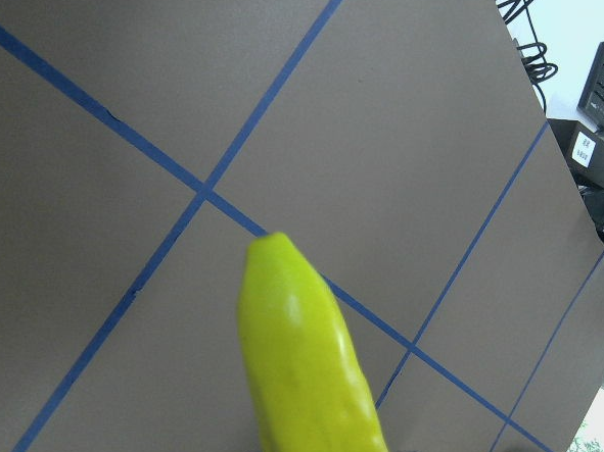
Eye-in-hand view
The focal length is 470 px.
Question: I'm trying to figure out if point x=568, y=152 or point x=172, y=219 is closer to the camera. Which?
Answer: point x=172, y=219

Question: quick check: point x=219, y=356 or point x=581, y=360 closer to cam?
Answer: point x=219, y=356

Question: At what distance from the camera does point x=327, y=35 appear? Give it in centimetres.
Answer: 44.8 cm

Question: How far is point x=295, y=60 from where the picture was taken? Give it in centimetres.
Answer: 43.4 cm

